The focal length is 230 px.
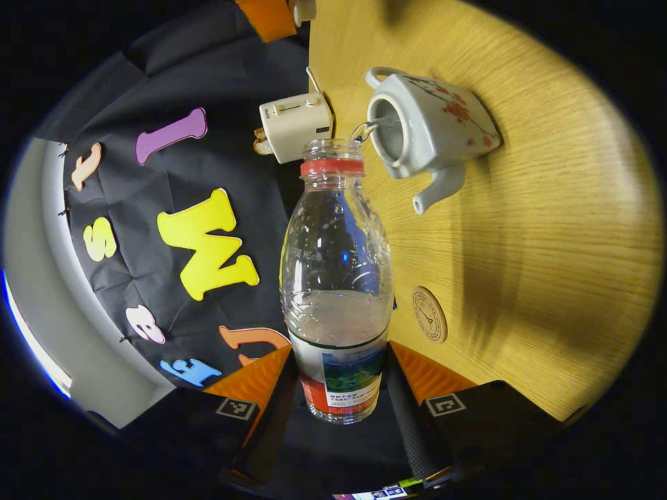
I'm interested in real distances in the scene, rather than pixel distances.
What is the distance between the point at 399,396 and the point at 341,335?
1.87 inches

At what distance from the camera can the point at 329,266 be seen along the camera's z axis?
9.1 centimetres

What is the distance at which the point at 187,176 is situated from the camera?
0.547 metres

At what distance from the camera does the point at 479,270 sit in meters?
0.131

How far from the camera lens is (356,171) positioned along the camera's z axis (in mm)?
95

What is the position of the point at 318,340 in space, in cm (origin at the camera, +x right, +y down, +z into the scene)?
(-0.7, 4.8, 9.4)

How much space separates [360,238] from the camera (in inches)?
3.67

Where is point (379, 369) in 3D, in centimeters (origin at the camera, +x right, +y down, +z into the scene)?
(2.7, 8.2, 11.2)

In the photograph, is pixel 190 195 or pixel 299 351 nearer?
pixel 299 351

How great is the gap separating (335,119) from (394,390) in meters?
0.483

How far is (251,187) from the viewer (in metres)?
0.580

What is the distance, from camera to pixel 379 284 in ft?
0.315

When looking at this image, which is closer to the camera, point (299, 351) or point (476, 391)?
point (476, 391)

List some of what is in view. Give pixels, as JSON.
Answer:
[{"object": "clear plastic bottle", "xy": [335, 278]}]

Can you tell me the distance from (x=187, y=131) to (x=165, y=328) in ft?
2.811

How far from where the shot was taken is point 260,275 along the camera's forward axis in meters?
0.636

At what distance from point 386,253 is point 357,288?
0.078ft

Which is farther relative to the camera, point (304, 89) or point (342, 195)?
point (304, 89)
